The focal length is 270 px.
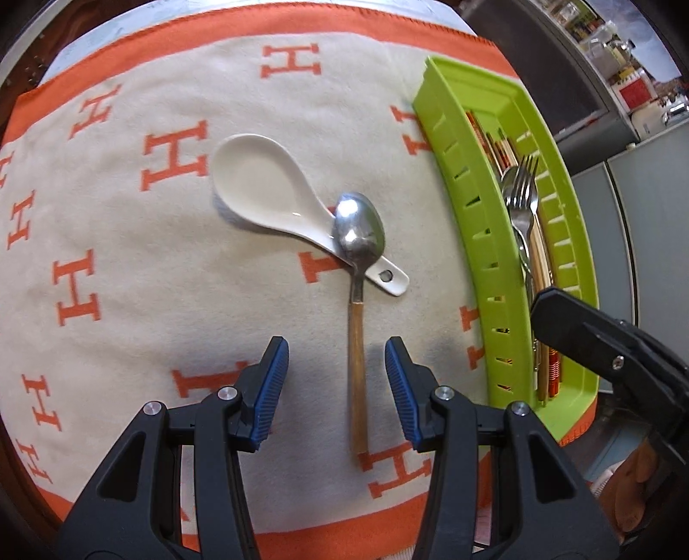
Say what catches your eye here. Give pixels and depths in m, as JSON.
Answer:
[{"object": "green tray", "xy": [470, 224], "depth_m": 0.148}, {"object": "orange-bordered cloth", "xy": [129, 241], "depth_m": 0.115}, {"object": "white ceramic spoon", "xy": [259, 190], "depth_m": 0.121}, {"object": "wooden handle", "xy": [356, 366], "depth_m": 0.132}]

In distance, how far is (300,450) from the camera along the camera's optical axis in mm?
121

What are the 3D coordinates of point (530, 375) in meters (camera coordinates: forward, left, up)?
(0.110, -0.108, -0.059)

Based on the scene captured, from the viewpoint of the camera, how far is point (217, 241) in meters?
0.127

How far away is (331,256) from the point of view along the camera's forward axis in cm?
13.9

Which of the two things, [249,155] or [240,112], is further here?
[240,112]

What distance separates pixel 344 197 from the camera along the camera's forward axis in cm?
14.3

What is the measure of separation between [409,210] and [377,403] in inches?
4.47

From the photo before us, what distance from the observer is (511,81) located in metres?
0.149

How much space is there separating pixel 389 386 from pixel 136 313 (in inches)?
5.74

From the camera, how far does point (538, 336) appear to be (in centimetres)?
7.2

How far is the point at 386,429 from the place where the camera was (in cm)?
13.2

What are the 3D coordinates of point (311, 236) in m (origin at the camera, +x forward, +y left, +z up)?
(0.133, 0.013, 0.017)

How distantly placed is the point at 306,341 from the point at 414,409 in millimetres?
71

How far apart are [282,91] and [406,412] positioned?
192mm

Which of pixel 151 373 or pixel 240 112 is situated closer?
pixel 151 373

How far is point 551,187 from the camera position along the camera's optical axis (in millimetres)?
161

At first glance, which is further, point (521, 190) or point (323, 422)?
point (521, 190)
